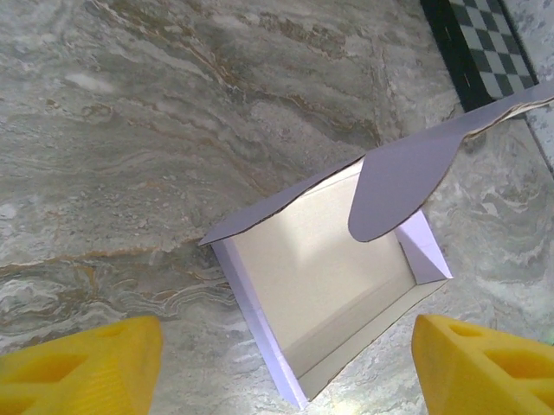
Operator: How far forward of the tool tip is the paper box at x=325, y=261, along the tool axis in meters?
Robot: Around 0.200 metres.
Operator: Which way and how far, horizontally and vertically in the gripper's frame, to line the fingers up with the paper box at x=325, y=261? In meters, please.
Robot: 0.038 metres right and 0.112 metres down.
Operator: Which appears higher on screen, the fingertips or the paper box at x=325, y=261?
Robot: The paper box at x=325, y=261.
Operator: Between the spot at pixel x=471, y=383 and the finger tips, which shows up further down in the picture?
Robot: The spot at pixel x=471, y=383.
